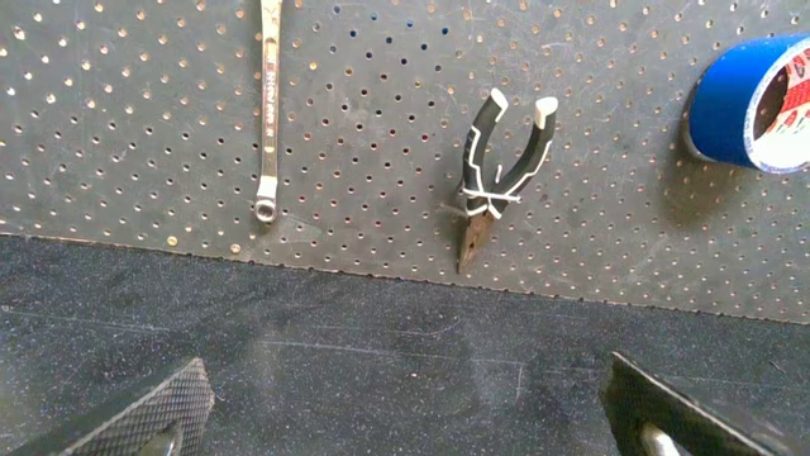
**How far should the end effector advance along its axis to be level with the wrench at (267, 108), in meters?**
roughly 0.234 m

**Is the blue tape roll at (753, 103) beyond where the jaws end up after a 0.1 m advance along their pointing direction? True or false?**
true

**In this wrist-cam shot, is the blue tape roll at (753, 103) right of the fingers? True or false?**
true

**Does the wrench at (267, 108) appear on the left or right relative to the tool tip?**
left

